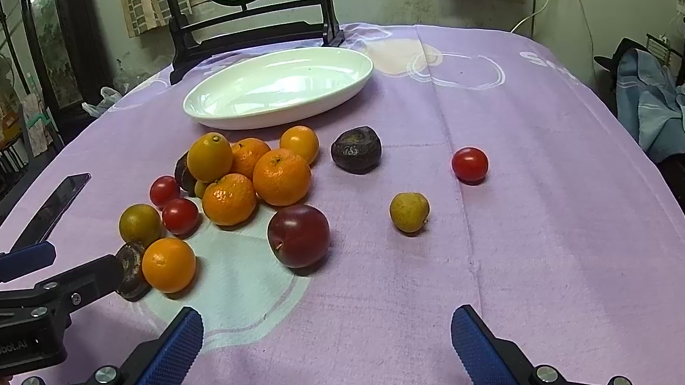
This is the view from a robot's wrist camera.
Given the location of the red tomato at pixel [470, 163], the move that brings the dark fruit at pixel [296, 229] there in camera terms is 5 inches to the right, 2 inches up and 2 inches forward.
the depth move for the red tomato at pixel [470, 163] to reach the white plate at pixel [288, 86], relative to the camera, is farther
The white plate at pixel [288, 86] is placed, relative to the red tomato at pixel [470, 163], to the left in this shot.
Considering only the image's vertical axis, the way the red tomato at pixel [470, 163] lies from the white plate at pixel [288, 86] is down.
